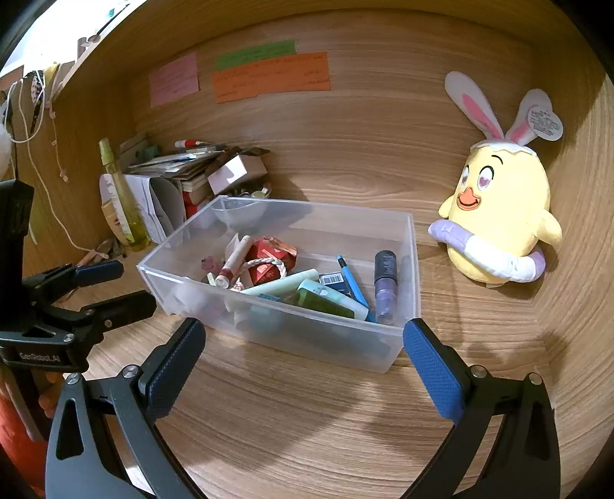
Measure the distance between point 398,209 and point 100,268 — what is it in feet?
1.354

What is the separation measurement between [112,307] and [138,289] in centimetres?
22.7

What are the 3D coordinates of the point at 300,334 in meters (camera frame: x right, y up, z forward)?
(-0.002, -0.061, 0.174)

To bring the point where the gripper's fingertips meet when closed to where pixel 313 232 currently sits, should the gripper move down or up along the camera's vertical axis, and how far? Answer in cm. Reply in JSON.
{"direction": "up", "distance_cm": 6.6}

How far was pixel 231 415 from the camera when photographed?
0.158m

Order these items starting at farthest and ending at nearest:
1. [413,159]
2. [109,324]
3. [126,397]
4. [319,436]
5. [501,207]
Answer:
[413,159], [501,207], [319,436], [109,324], [126,397]

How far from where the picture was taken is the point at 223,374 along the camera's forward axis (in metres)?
0.191

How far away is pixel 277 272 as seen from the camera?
272 millimetres

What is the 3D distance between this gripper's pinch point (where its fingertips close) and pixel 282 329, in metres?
0.054

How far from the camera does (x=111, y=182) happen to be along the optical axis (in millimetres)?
286

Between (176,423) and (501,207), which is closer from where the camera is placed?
(176,423)

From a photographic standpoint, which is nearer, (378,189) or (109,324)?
(109,324)

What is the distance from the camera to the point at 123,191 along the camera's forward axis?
31.0 centimetres

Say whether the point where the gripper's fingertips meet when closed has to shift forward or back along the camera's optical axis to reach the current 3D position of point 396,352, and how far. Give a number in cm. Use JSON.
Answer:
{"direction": "forward", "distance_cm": 2.3}

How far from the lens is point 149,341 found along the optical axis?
21.8cm

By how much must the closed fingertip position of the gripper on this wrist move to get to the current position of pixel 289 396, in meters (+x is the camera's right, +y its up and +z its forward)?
(-0.012, -0.082, 0.043)

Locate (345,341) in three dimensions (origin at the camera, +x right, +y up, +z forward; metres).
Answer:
(0.030, -0.061, 0.158)

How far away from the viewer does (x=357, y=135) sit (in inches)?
12.43

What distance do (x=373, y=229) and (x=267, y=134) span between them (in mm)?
239

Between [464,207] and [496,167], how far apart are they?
0.063 meters

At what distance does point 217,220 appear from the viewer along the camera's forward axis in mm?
315

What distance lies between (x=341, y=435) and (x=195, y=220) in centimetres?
27.9

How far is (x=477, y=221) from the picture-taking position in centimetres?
19.8

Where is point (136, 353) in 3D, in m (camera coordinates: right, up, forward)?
(-0.188, -0.112, 0.202)

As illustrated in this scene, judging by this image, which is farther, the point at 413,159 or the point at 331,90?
the point at 413,159

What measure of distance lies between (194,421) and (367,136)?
40.5cm

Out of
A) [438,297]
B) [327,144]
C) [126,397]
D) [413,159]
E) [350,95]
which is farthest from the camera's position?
[327,144]
